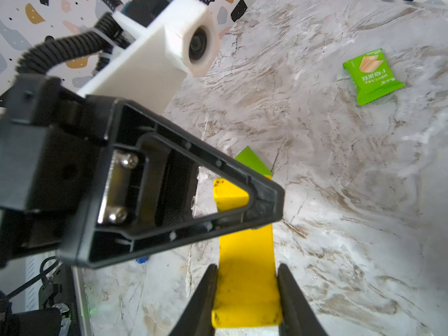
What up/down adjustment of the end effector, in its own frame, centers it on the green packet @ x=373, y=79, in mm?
70 millimeters up.
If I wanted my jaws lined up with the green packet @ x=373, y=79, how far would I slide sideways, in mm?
178 millimeters right.
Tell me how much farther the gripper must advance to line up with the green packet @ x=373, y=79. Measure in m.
0.219 meters.
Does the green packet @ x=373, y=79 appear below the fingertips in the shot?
No.
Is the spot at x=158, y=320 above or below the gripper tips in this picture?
Below.
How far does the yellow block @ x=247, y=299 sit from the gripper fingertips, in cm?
1.6 centimeters.
